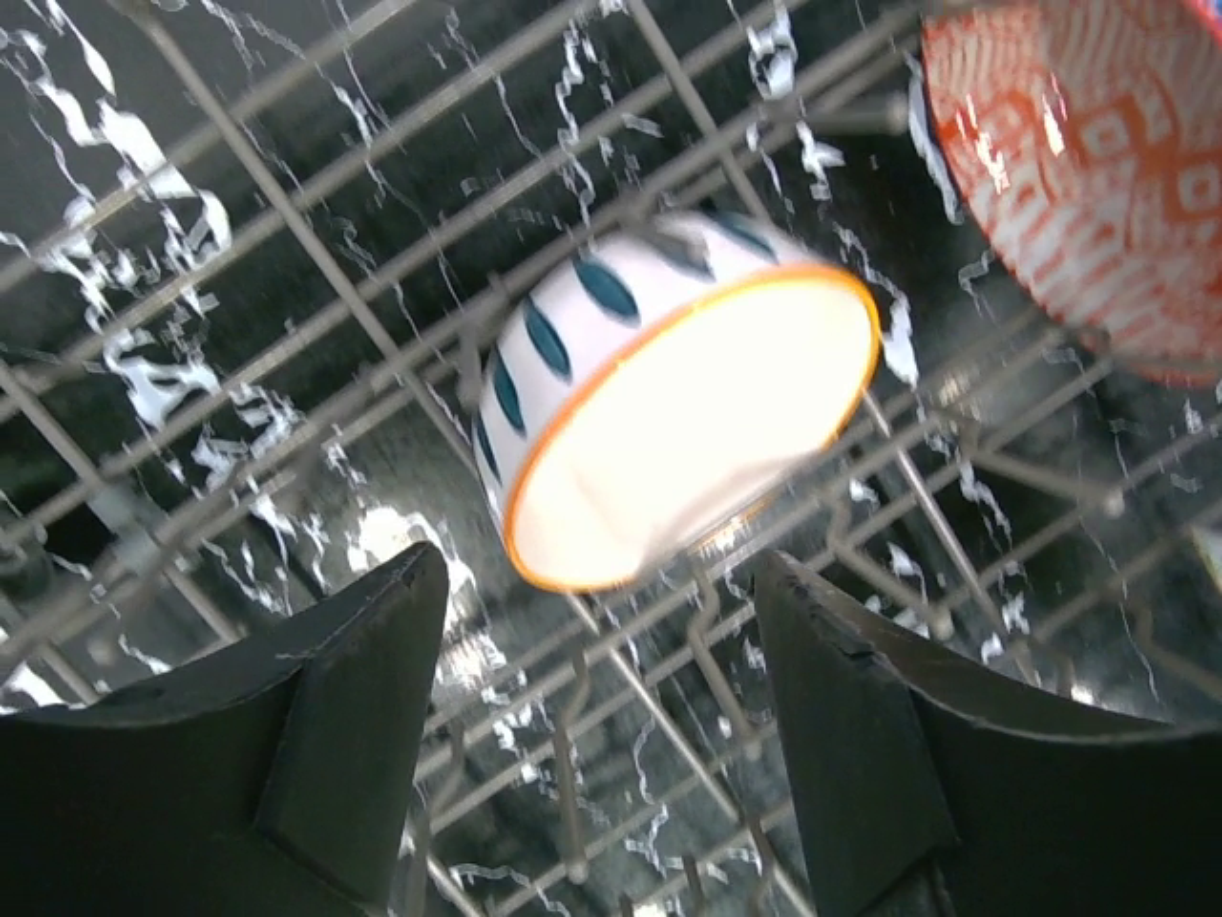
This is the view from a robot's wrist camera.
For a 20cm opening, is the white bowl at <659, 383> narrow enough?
Yes.

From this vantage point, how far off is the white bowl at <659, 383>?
19.9cm.

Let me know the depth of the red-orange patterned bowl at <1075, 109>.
20.4cm.

